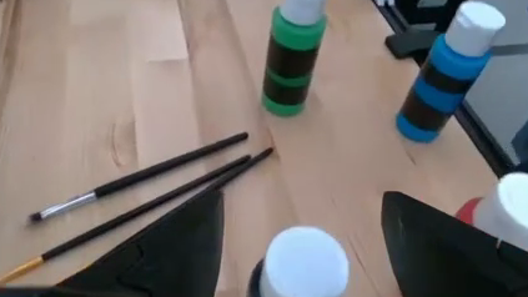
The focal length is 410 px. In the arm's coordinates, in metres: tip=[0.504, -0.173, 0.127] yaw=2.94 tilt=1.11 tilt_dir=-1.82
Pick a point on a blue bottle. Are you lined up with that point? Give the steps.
Blue bottle: pixel (443, 73)
Going straight down, the gripper lands at: (291, 261)
Error right in the picture ≈ 0.105 m
Error up in the picture ≈ 0.144 m
Picture right, in the arm's axes = (cos(yaw), sin(yaw)) = (cos(2.94), sin(2.94)) = (-0.980, 0.200)
Picture up, in the arm's axes = (-sin(yaw), cos(yaw)) = (-0.200, -0.980)
Move = error right × picture right + error up × picture up = 0.105 × (-0.980, 0.200) + 0.144 × (-0.200, -0.980) = (-0.132, -0.120) m
Target = tip + move = (0.504, -0.173) + (-0.132, -0.120) = (0.372, -0.293) m
Distance to move = √((-0.132)² + (-0.120)²) = 0.178 m
Lined up (within 0.02 m)? 0.178 ≥ 0.02, so no
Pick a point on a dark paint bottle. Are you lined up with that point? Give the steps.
Dark paint bottle: pixel (295, 296)
Going straight down, the gripper lands at: (291, 261)
Error right in the picture ≈ 0.001 m
Error up in the picture ≈ -0.011 m
Picture right, in the arm's axes = (cos(yaw), sin(yaw)) = (cos(2.94), sin(2.94)) = (-0.980, 0.200)
Picture up, in the arm's axes = (-sin(yaw), cos(yaw)) = (-0.200, -0.980)
Move = error right × picture right + error up × picture up = 0.001 × (-0.980, 0.200) + (-0.011) × (-0.200, -0.980) = (0.001, 0.011) m
Target = tip + move = (0.504, -0.173) + (0.001, 0.011) = (0.505, -0.162) m
Distance to move = √(0.001² + 0.011²) = 0.011 m
Lined up (within 0.02 m)? 0.011 < 0.02, so yes
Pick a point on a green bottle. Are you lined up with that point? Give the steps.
Green bottle: pixel (292, 45)
Going straight down, the gripper lands at: (291, 261)
Error right in the picture ≈ 0.009 m
Error up in the picture ≈ 0.155 m
Picture right, in the arm's axes = (cos(yaw), sin(yaw)) = (cos(2.94), sin(2.94)) = (-0.980, 0.200)
Picture up, in the arm's axes = (-sin(yaw), cos(yaw)) = (-0.200, -0.980)
Move = error right × picture right + error up × picture up = 0.009 × (-0.980, 0.200) + 0.155 × (-0.200, -0.980) = (-0.040, -0.150) m
Target = tip + move = (0.504, -0.173) + (-0.040, -0.150) = (0.464, -0.323) m
Distance to move = √((-0.040)² + (-0.150)²) = 0.155 m
Lined up (within 0.02 m)? 0.155 ≥ 0.02, so no
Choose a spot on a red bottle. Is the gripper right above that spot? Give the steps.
Red bottle: pixel (516, 220)
Going straight down, the gripper lands at: (291, 261)
Error right in the picture ≈ 0.086 m
Error up in the picture ≈ 0.021 m
Picture right, in the arm's axes = (cos(yaw), sin(yaw)) = (cos(2.94), sin(2.94)) = (-0.980, 0.200)
Picture up, in the arm's axes = (-sin(yaw), cos(yaw)) = (-0.200, -0.980)
Move = error right × picture right + error up × picture up = 0.086 × (-0.980, 0.200) + 0.021 × (-0.200, -0.980) = (-0.088, -0.003) m
Target = tip + move = (0.504, -0.173) + (-0.088, -0.003) = (0.416, -0.176) m
Distance to move = √((-0.088)² + (-0.003)²) = 0.088 m
Lined up (within 0.02 m)? 0.088 ≥ 0.02, so no
